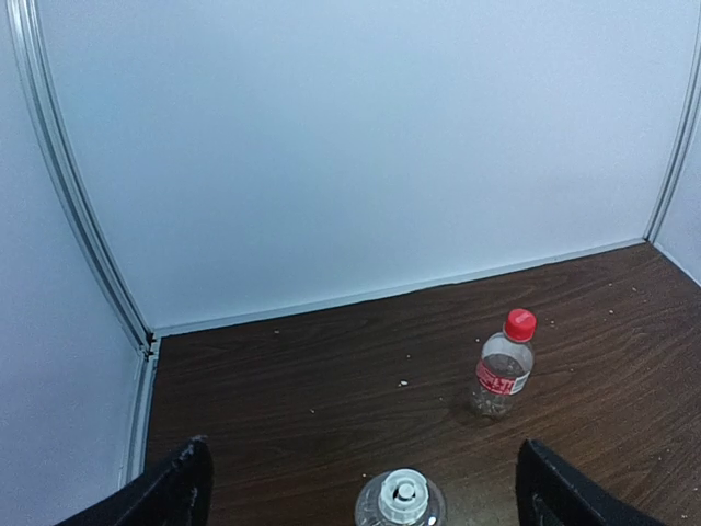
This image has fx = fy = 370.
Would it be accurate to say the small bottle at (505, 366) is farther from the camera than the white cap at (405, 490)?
Yes.
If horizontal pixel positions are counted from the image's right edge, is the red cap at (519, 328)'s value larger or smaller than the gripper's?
Smaller.
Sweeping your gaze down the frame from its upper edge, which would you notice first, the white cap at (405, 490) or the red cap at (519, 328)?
The red cap.
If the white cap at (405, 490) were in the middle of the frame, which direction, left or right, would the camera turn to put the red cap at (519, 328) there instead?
Right.
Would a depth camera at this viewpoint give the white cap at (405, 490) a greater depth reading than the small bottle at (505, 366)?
No.
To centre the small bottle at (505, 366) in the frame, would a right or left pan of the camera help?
Right.
